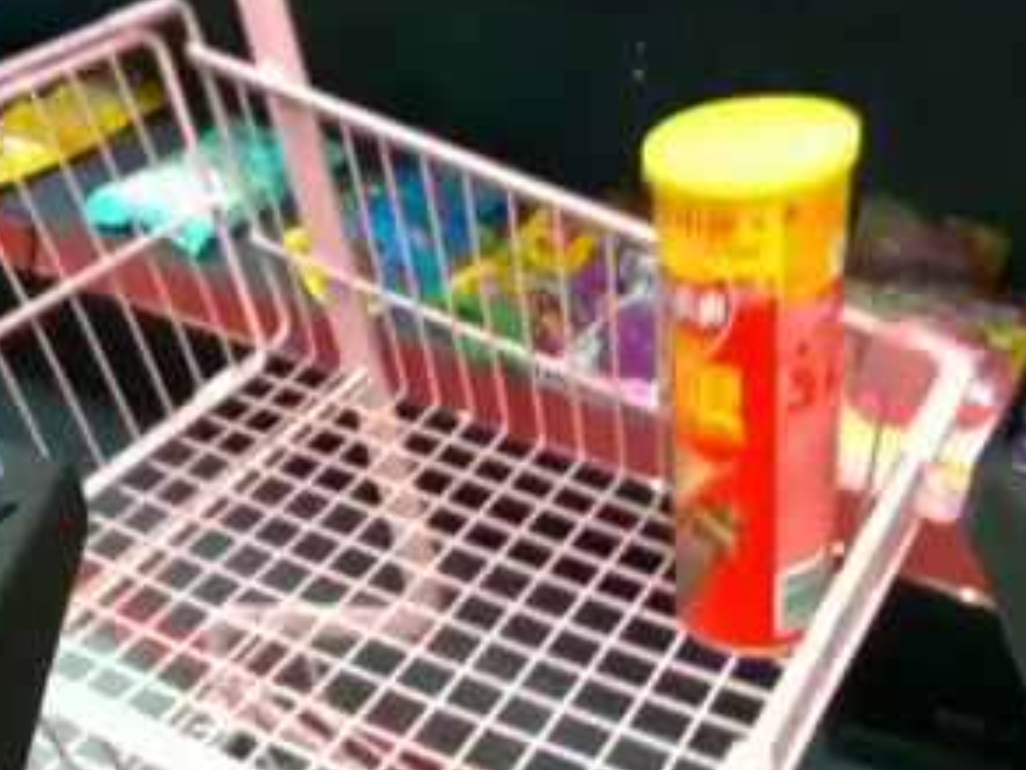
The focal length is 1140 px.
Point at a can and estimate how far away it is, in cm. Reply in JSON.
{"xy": [758, 376], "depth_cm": 40.2}
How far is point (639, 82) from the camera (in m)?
0.915
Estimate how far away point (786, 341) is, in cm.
39.3
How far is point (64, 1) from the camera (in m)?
1.153
